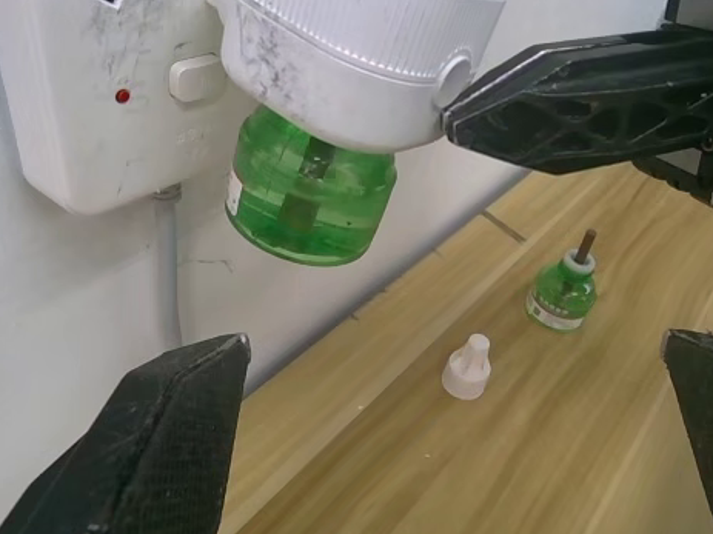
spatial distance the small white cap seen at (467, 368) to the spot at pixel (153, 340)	7 in
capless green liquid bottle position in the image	(562, 291)
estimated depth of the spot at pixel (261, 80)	5 in
